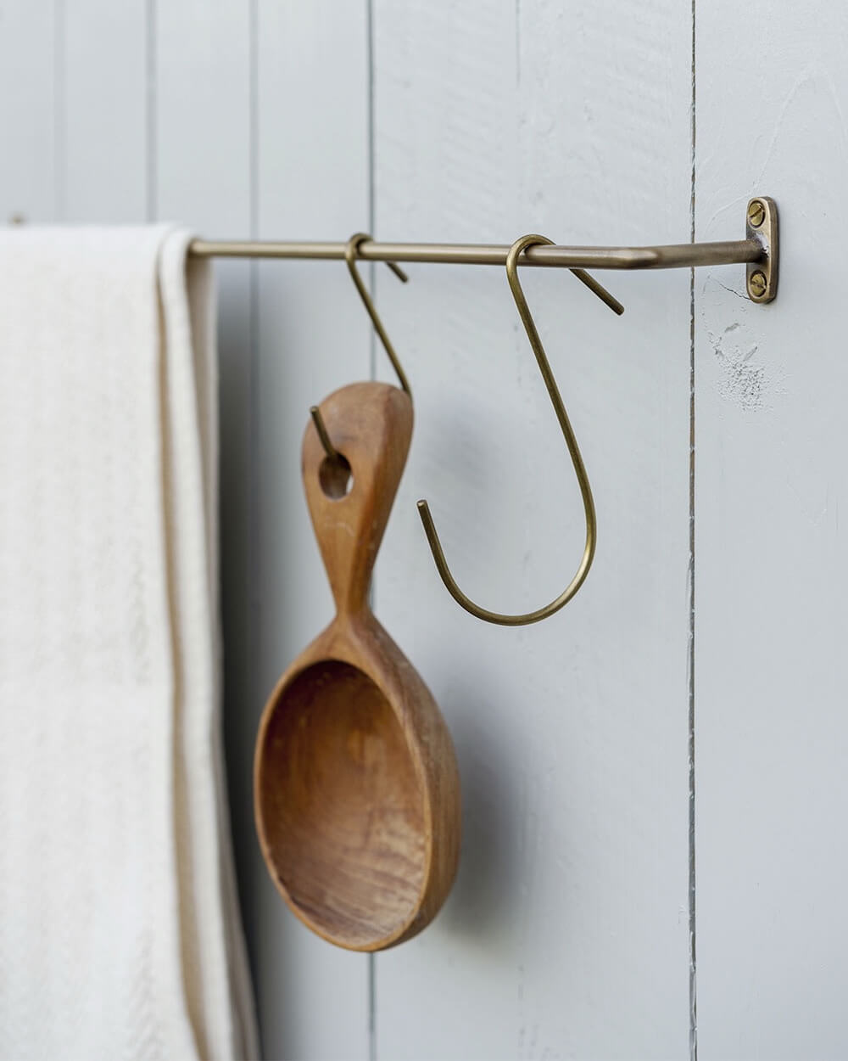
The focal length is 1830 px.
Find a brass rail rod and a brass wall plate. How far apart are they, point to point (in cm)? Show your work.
Brass rail rod: pixel (499, 251), depth ≈ 56.6 cm
Brass wall plate: pixel (768, 244), depth ≈ 54.1 cm
Difference across the image ≈ 7.8 cm
Depth difference = 56.6 − 54.1 = 2.5 cm
Straight-line distance = √(difference across the image² + depth difference²) = √(7.8² + 2.5²) = 8.2 cm
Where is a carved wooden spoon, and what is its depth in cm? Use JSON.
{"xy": [355, 714], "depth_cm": 62.0}
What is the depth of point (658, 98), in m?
0.570
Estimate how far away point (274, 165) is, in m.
0.690
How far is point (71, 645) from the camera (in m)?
0.675
